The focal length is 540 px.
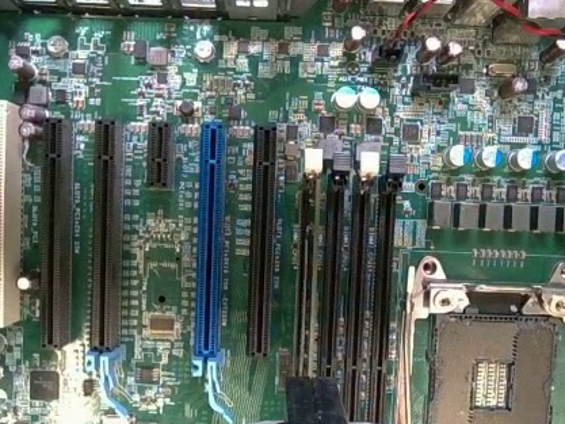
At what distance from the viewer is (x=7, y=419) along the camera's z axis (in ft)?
0.681

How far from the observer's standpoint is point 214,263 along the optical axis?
0.668 ft

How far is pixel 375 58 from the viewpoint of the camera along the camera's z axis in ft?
0.673

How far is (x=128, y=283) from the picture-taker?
0.689 feet

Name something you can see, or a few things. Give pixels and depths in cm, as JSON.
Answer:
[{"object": "bare processor socket", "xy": [495, 373], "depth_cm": 21.4}, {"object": "bright-blue socket", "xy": [210, 251], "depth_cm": 20.6}]

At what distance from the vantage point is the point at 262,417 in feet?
0.693

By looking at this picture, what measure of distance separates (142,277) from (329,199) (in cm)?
8.0

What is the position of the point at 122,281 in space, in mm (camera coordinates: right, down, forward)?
(-64, 28, 210)

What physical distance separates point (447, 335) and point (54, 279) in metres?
0.155

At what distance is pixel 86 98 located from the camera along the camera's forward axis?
0.688 feet

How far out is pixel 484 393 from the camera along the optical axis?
214 mm

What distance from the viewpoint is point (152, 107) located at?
8.29 inches

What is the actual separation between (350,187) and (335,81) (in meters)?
0.042

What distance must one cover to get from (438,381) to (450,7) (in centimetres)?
14.4

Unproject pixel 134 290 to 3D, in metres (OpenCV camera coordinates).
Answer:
(-0.059, 0.031, 0.210)
